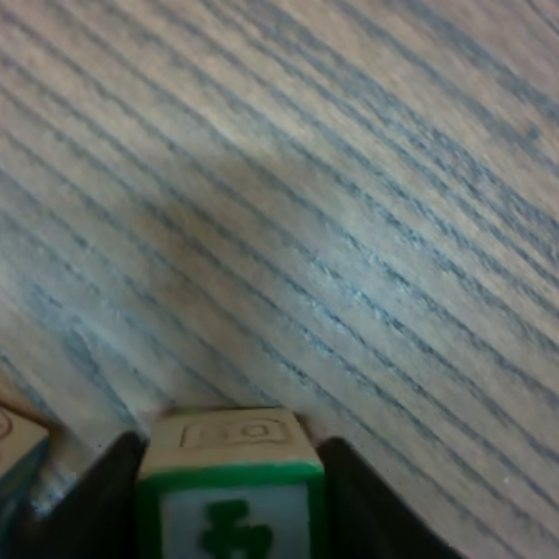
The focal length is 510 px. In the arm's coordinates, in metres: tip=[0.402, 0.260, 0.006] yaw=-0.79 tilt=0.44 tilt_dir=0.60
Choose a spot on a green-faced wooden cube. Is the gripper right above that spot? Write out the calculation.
Green-faced wooden cube: at (225, 457)
Spot straight below the gripper: (244, 462)
Error right in the image ≈ -0.004 m
Error up in the image ≈ 0.007 m
Image right, in the arm's axes = (cos(yaw), sin(yaw)) = (cos(-0.79), sin(-0.79)) = (0.704, -0.710)
Image up, in the arm's axes = (-sin(yaw), cos(yaw)) = (0.710, 0.704)
Move = error right × image right + error up × image up = -0.004 × (0.704, -0.710) + 0.007 × (0.710, 0.704) = (0.002, 0.008) m
Goal = tip + move = (0.402, 0.260) + (0.002, 0.008) = (0.404, 0.268) m
Distance to move = √(0.002² + 0.008²) = 0.008 m
Lined up (within 0.02 m)? 0.008 < 0.02, so yes
